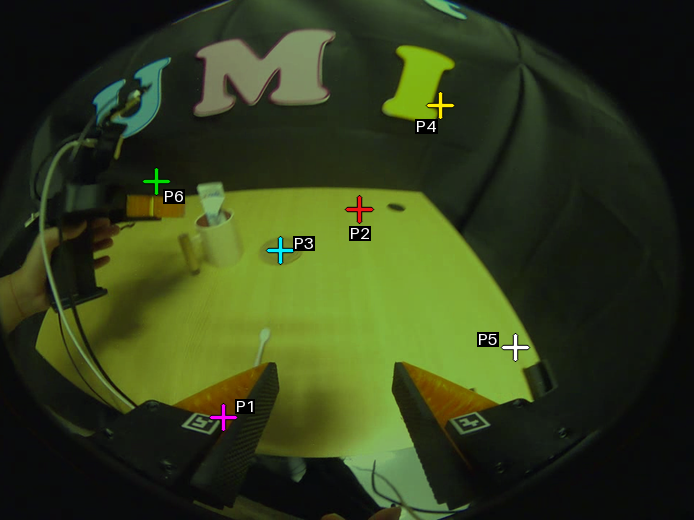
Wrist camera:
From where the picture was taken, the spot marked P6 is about 53.8 cm away.
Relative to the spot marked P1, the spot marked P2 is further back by 53.3 cm.
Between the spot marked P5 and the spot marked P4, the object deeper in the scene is the spot marked P4.
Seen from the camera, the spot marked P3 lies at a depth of 45.8 cm.
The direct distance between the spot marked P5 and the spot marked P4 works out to 69.0 cm.
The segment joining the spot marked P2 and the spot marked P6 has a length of 68.5 cm.
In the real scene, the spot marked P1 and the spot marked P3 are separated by 41.0 cm, point to point.
